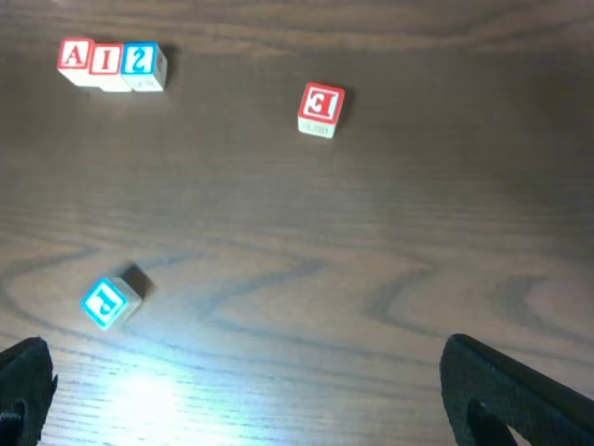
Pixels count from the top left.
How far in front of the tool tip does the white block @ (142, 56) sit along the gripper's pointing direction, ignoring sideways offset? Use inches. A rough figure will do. 12in or so.
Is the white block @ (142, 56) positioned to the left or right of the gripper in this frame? Looks like left.
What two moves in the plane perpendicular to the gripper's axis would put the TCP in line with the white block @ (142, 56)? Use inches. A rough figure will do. The gripper should go 3in left and 2in up.
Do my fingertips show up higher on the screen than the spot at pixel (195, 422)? Yes.
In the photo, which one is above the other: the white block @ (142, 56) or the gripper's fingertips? The white block @ (142, 56) appears above the gripper's fingertips in the photo.
